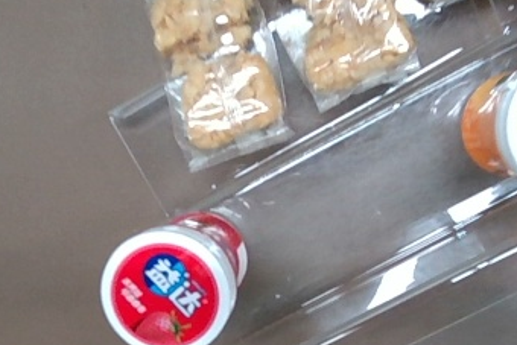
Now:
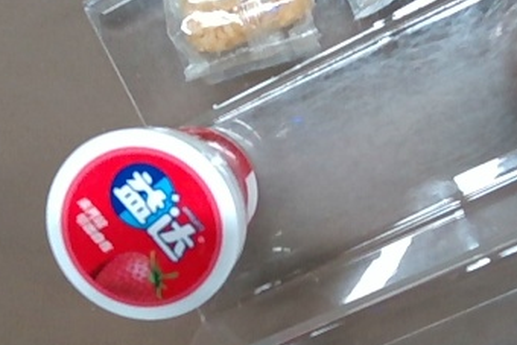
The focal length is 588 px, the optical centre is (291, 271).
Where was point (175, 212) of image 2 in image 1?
[187, 284]
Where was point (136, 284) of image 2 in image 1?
[162, 333]
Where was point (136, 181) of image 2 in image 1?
[160, 265]
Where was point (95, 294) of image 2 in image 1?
[134, 341]
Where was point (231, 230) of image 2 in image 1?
[225, 293]
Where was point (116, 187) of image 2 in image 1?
[147, 270]
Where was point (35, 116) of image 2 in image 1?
[73, 198]
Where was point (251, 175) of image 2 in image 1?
[241, 245]
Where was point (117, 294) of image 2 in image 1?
[150, 340]
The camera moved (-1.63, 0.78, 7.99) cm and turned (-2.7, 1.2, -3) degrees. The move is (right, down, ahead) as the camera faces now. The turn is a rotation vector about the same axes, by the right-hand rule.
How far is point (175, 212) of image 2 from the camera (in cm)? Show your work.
Same point in image 1: (187, 284)
Lens distortion: small
With the camera's turn undone = (187, 284) rotated by (2.7, -1.2, 3) degrees = (174, 250)
Parallax in y = 250 - 212 = 38 px
Pixels from centre = 250 - 271 = -21 px
Depth = (focal length * move down - pixels from centre * move ahead) / parallax = (588 * 0.78 - (-21) * 7.99) / 38 = (458.64 - (-167.79)) / 38 = 626.43 / 38 = 16.5 cm
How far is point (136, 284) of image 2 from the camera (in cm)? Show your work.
Same point in image 1: (162, 333)
Lens distortion: small
With the camera's turn undone = (162, 333) rotated by (2.7, -1.2, 3) degrees = (147, 298)
Parallax in y = 298 - 284 = 14 px
Pixels from centre = 298 - 271 = 27 px
Depth = (focal length * move down - pixels from centre * move ahead) / parallax = (588 * 0.78 - 27 * 7.99) / 14 = (458.64 - 215.73) / 14 = 242.91 / 14 = 17.4 cm
